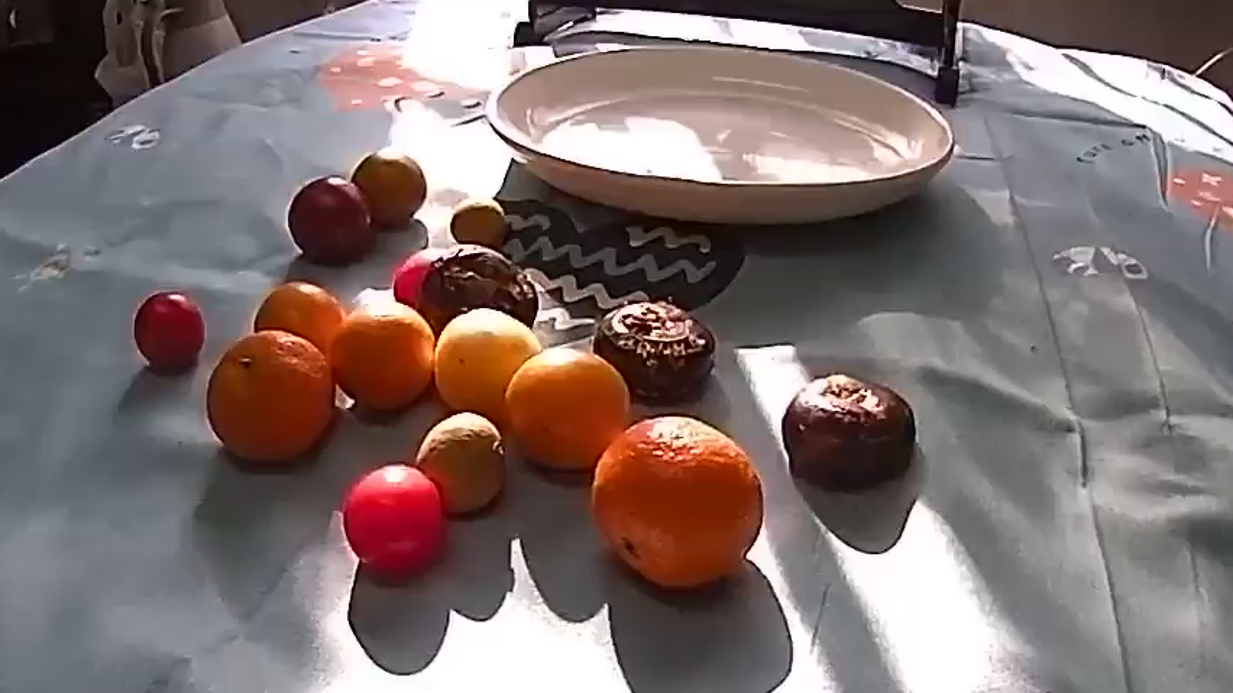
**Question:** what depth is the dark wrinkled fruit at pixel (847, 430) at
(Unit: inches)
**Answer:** 10.5 inches

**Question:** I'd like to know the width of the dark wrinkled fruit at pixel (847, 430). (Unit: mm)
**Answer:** 43 millimeters

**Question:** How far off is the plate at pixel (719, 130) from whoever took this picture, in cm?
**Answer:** 50.6 centimeters

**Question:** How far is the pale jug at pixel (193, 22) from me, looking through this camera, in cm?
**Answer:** 104.1 centimeters

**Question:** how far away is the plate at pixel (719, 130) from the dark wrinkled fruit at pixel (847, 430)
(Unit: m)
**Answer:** 0.304 meters

